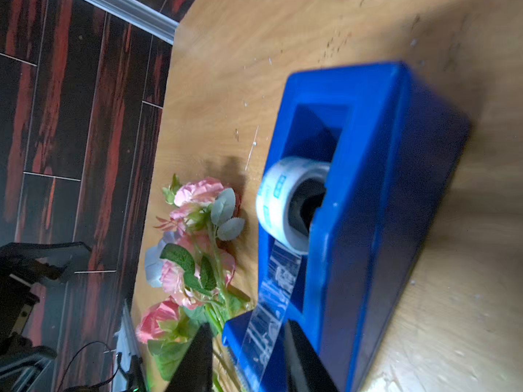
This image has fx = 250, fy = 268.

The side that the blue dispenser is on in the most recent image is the right.
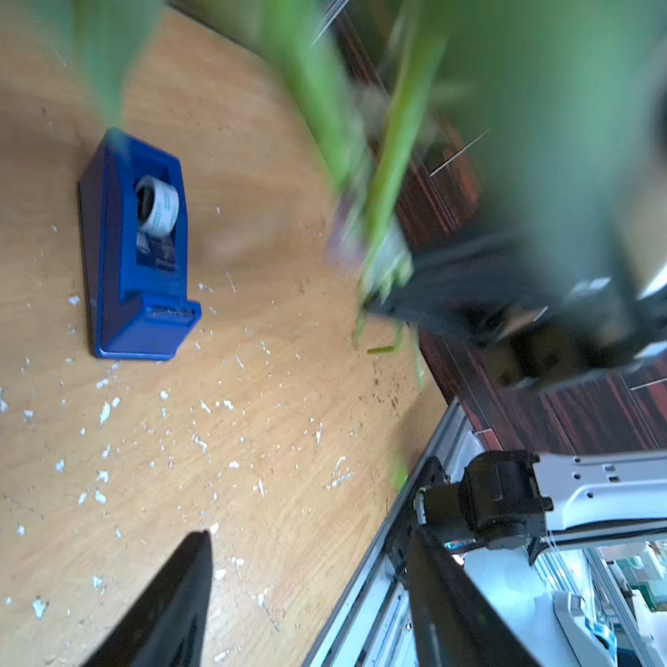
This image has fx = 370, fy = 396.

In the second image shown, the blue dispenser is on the left.
